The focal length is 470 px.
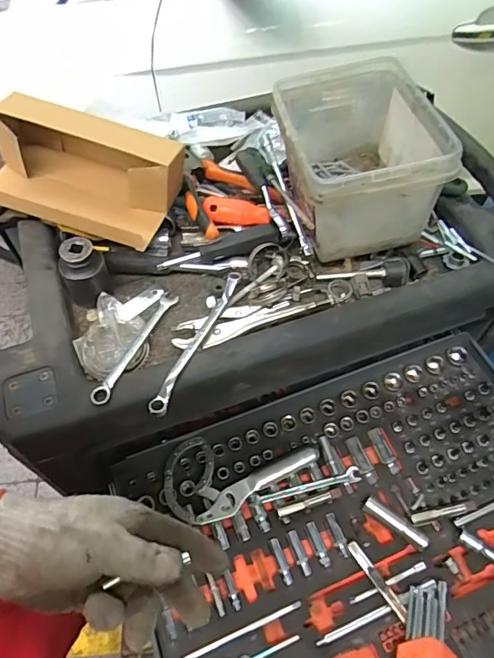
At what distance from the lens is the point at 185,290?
1.829 feet

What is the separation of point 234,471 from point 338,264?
286 mm

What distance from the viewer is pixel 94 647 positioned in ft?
3.387

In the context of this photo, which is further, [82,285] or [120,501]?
[82,285]

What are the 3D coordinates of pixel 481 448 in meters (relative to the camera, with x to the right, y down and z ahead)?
(0.292, 0.149, 0.581)

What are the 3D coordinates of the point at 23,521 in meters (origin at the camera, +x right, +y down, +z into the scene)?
(-0.157, 0.135, 0.327)

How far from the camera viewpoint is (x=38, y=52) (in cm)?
112.2

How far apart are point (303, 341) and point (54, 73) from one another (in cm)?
105.4

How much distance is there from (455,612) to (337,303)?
355 millimetres

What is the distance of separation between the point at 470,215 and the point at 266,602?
0.512 m

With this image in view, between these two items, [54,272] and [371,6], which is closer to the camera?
[54,272]

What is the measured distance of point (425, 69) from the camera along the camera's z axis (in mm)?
1032

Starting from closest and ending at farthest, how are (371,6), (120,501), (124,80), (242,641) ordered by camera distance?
(120,501)
(242,641)
(371,6)
(124,80)

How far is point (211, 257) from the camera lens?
1.787 feet

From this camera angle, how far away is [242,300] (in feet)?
1.777

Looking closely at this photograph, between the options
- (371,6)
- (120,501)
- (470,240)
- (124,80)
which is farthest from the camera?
(124,80)

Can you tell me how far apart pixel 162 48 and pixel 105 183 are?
0.677 meters

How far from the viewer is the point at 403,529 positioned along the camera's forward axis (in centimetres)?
52.7

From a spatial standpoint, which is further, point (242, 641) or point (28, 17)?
point (28, 17)

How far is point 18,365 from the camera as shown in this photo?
1.551ft

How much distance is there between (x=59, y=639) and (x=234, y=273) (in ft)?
1.799

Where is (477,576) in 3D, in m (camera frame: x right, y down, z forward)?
(0.258, 0.277, 0.520)

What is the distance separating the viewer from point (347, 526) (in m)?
0.548
